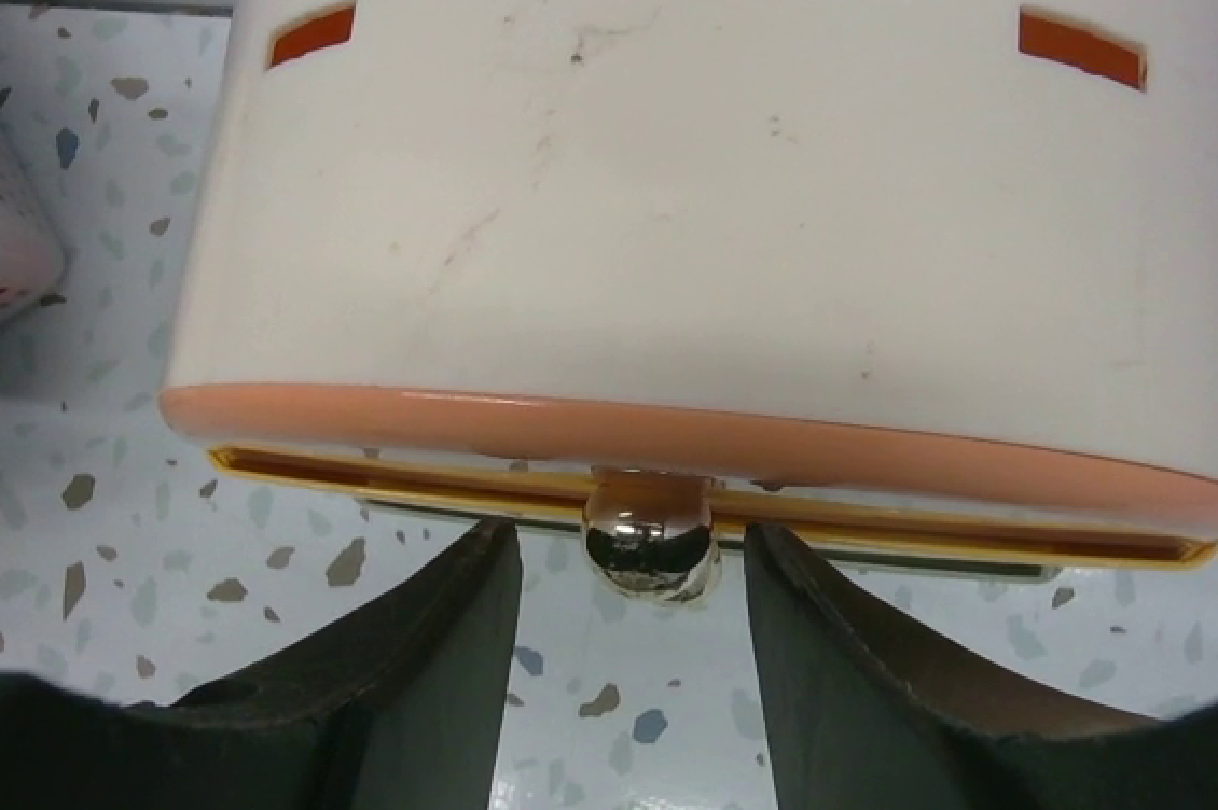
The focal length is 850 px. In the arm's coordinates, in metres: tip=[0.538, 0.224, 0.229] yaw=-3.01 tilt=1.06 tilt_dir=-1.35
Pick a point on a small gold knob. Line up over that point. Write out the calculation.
Small gold knob: pixel (649, 535)
Going straight down, the gripper lands at: (627, 535)
Gap right in the image: about 0.005 m
Gap up in the image: about 0.000 m
Image right, in the arm's axes = (cos(yaw), sin(yaw)) = (cos(-3.01), sin(-3.01)) = (-0.991, -0.131)
Image up, in the arm's axes = (-sin(yaw), cos(yaw)) = (0.131, -0.991)
Move = gap right * image right + gap up * image up = 0.005 * (-0.991, -0.131) + 0.000 * (0.131, -0.991) = (-0.005, -0.001) m
Goal = tip + move = (0.538, 0.224) + (-0.005, -0.001) = (0.533, 0.223) m
Distance to move = sqrt((-0.005)^2 + (-0.001)^2) = 0.005 m
Lined up before moving (within 0.02 m)? 0.005 < 0.02, so yes
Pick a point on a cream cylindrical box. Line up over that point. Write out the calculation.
Cream cylindrical box: pixel (725, 141)
Going straight down, the gripper lands at: (627, 535)
Gap right in the image: about 0.020 m
Gap up in the image: about 0.048 m
Image right, in the arm's axes = (cos(yaw), sin(yaw)) = (cos(-3.01), sin(-3.01)) = (-0.991, -0.131)
Image up, in the arm's axes = (-sin(yaw), cos(yaw)) = (0.131, -0.991)
Move = gap right * image right + gap up * image up = 0.020 * (-0.991, -0.131) + 0.048 * (0.131, -0.991) = (-0.014, -0.050) m
Goal = tip + move = (0.538, 0.224) + (-0.014, -0.050) = (0.524, 0.174) m
Distance to move = sqrt((-0.014)^2 + (-0.050)^2) = 0.052 m
Lined up before moving (within 0.02 m)? 0.052 >= 0.02, so no
